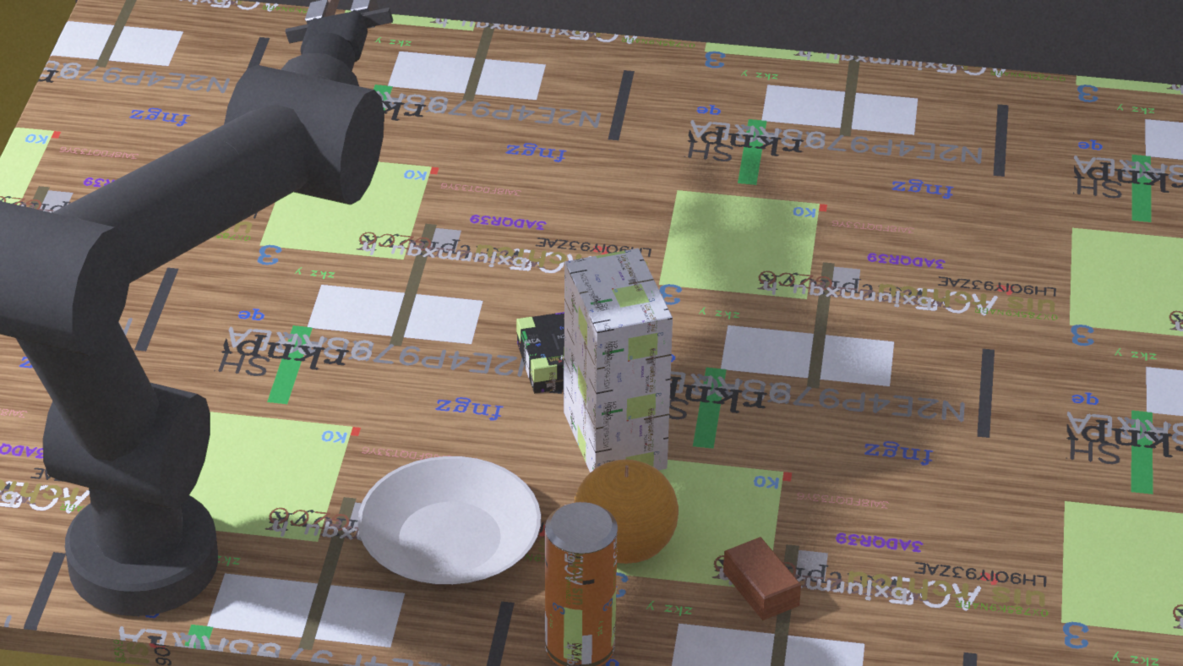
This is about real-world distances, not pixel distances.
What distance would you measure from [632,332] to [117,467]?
41.0 cm

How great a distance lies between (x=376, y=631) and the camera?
7.308ft

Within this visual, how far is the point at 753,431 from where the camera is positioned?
240.4 cm

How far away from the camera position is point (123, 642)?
2223 mm

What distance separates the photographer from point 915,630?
223.4 cm

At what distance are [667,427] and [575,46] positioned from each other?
0.60m

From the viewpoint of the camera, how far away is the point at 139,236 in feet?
6.60

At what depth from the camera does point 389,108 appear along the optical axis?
2740mm

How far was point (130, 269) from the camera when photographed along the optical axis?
2.00 meters

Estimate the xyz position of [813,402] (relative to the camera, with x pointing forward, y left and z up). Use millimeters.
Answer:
(2431, -186, -58)

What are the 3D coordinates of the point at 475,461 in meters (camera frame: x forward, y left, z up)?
(2.338, 0.093, -0.103)

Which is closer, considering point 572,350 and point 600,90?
point 572,350

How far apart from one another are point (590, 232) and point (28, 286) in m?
0.77

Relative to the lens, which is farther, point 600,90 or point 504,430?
point 600,90

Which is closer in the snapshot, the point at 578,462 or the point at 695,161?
the point at 578,462

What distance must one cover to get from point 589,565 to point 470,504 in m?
0.23

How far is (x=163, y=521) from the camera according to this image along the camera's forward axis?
221.4 centimetres
